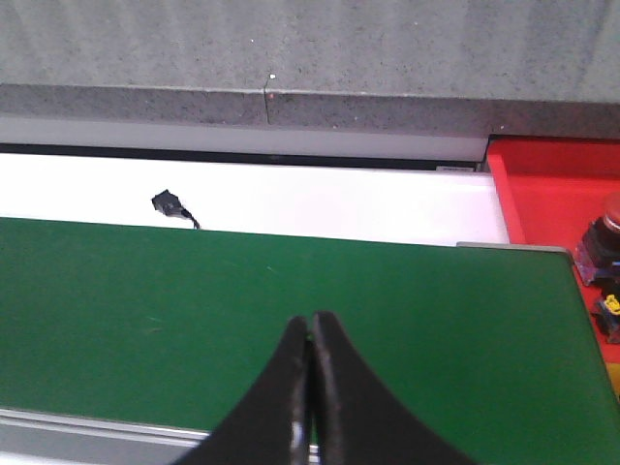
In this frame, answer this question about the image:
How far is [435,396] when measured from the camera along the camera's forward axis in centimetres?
26.3

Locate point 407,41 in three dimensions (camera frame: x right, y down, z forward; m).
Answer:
(0.109, -0.195, 0.520)

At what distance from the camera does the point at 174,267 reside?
0.336 meters

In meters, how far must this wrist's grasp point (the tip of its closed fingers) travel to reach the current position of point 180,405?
0.180

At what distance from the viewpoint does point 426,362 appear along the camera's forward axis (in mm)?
277

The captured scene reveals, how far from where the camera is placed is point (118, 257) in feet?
1.135

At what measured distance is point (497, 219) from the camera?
45.3cm

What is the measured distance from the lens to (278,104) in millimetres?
465

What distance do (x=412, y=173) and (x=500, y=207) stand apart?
9.4cm

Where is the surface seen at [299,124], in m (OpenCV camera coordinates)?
(-0.007, -0.097, 0.478)

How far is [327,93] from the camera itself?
45.1 centimetres

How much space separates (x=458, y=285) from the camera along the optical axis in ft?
1.035

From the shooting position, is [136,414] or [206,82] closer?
[136,414]

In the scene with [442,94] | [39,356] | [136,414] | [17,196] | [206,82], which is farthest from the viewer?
[17,196]

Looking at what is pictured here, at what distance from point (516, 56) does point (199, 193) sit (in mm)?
353

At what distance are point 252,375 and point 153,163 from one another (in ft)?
1.110

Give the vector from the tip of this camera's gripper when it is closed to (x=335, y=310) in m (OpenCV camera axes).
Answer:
(0.015, 0.025, 0.189)

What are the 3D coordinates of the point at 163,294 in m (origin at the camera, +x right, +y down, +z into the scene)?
(-0.097, 0.049, 0.321)

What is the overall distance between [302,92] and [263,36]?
13.3cm

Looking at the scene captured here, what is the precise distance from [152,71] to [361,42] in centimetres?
22.4

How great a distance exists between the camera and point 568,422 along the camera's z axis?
25.0 centimetres

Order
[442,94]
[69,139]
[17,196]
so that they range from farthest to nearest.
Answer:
1. [69,139]
2. [17,196]
3. [442,94]

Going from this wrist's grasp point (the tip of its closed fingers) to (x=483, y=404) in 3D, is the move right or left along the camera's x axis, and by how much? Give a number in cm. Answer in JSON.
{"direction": "right", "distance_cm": 9.2}

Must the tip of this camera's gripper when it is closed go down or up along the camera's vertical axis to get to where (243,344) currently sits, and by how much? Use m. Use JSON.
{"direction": "down", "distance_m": 0.043}

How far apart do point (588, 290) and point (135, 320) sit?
0.346 metres

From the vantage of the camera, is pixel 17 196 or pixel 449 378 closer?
pixel 449 378
